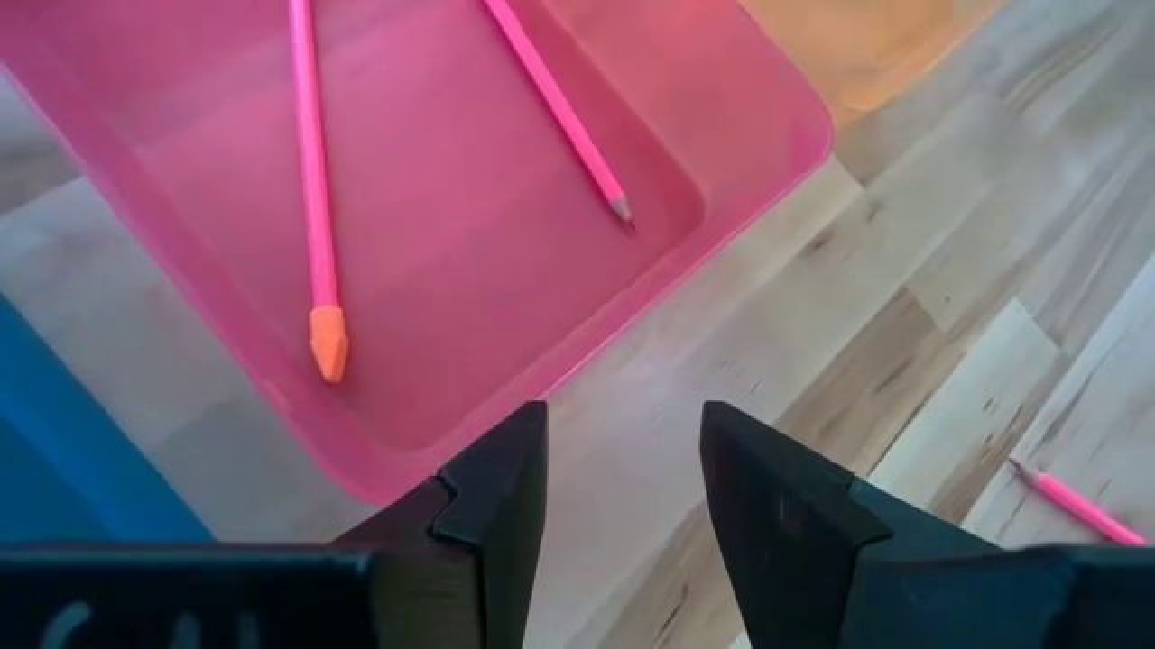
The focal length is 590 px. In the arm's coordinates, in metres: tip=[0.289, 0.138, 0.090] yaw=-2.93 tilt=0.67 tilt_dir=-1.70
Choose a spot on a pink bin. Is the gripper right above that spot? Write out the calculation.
Pink bin: pixel (453, 237)
Going straight down, the gripper lands at: (536, 461)
Offset right in the image ≈ -0.034 m
Offset up in the image ≈ 0.082 m
Image right, in the arm's axes = (cos(yaw), sin(yaw)) = (cos(-2.93), sin(-2.93)) = (-0.978, -0.210)
Image up, in the arm's axes = (-sin(yaw), cos(yaw)) = (0.210, -0.978)
Move = offset right · image right + offset up · image up = -0.034 · (-0.978, -0.210) + 0.082 · (0.210, -0.978) = (0.050, -0.073) m
Target = tip + move = (0.289, 0.138) + (0.050, -0.073) = (0.339, 0.065) m
Length of the move = √(0.050² + (-0.073)²) = 0.088 m
Lined up (within 0.02 m)? 0.088 ≥ 0.02, so no
